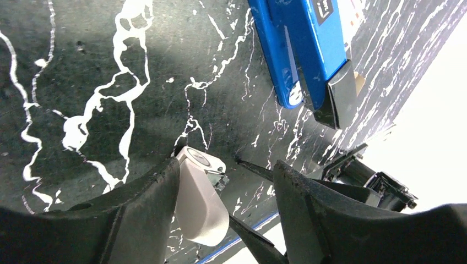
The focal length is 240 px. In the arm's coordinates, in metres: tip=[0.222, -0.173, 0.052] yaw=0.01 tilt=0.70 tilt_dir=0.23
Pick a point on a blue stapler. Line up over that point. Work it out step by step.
Blue stapler: pixel (299, 28)
Going straight down, the gripper lands at: (190, 129)
Error right in the picture ≈ 0.060 m
Error up in the picture ≈ 0.067 m
Picture right, in the arm's axes = (cos(yaw), sin(yaw)) = (cos(0.01), sin(0.01)) = (1.000, 0.010)
Picture up, in the arm's axes = (-sin(yaw), cos(yaw)) = (-0.010, 1.000)
Move = error right × picture right + error up × picture up = 0.060 × (1.000, 0.010) + 0.067 × (-0.010, 1.000) = (0.059, 0.068) m
New position = tip + move = (0.222, -0.173) + (0.059, 0.068) = (0.281, -0.105) m
Distance to move = √(0.059² + 0.068²) = 0.090 m
Already lined up (within 0.02 m)? 0.090 ≥ 0.02, so no
